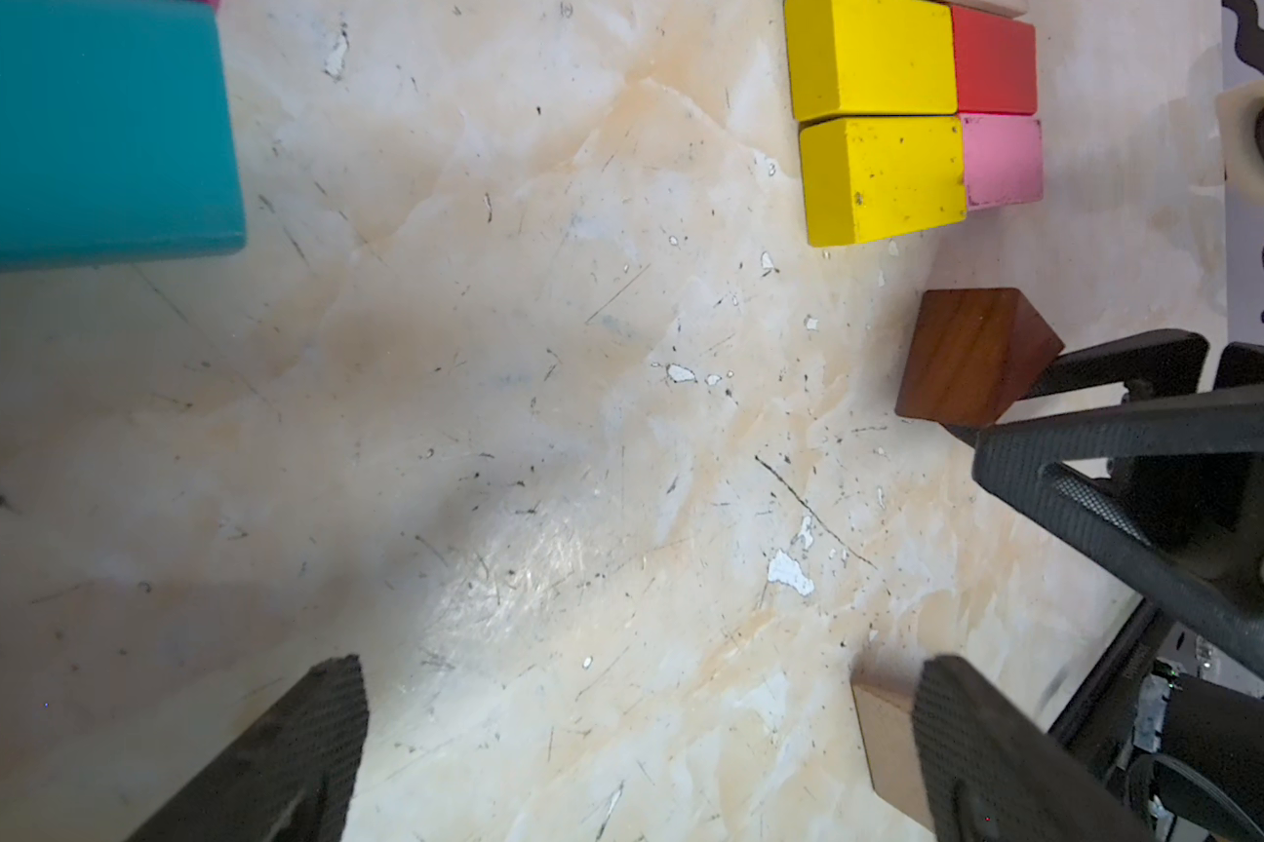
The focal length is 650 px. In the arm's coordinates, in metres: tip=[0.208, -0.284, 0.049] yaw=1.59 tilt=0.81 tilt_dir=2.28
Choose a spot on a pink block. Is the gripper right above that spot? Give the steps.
Pink block: pixel (1004, 164)
Where the gripper would land: (508, 613)
Error right in the picture ≈ 0.175 m
Error up in the picture ≈ 0.103 m
Picture right, in the arm's axes = (cos(yaw), sin(yaw)) = (cos(1.59), sin(1.59)) = (-0.019, 1.000)
Picture up, in the arm's axes = (-sin(yaw), cos(yaw)) = (-1.000, -0.019)
Move = error right × picture right + error up × picture up = 0.175 × (-0.019, 1.000) + 0.103 × (-1.000, -0.019) = (-0.106, 0.173) m
Target = tip + move = (0.208, -0.284) + (-0.106, 0.173) = (0.102, -0.111) m
Distance to move = √((-0.106)² + 0.173²) = 0.203 m
Lined up (within 0.02 m)? 0.203 ≥ 0.02, so no
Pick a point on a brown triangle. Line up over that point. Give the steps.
Brown triangle: pixel (967, 356)
Where the gripper would land: (508, 613)
Error right in the picture ≈ 0.141 m
Error up in the picture ≈ 0.043 m
Picture right, in the arm's axes = (cos(yaw), sin(yaw)) = (cos(1.59), sin(1.59)) = (-0.019, 1.000)
Picture up, in the arm's axes = (-sin(yaw), cos(yaw)) = (-1.000, -0.019)
Move = error right × picture right + error up × picture up = 0.141 × (-0.019, 1.000) + 0.043 × (-1.000, -0.019) = (-0.046, 0.140) m
Target = tip + move = (0.208, -0.284) + (-0.046, 0.140) = (0.162, -0.144) m
Distance to move = √((-0.046)² + 0.140²) = 0.147 m
Lined up already (within 0.02 m)? 0.147 ≥ 0.02, so no
